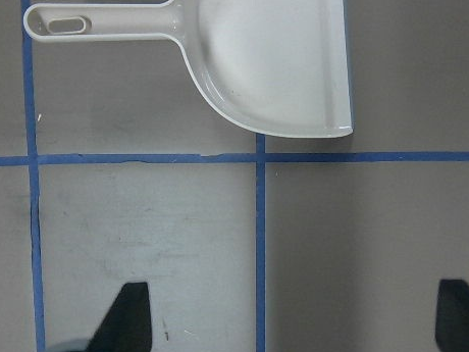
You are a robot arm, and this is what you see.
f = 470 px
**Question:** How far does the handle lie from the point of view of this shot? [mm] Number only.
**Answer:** 425

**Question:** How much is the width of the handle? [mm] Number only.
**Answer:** 31

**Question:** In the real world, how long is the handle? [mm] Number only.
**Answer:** 137

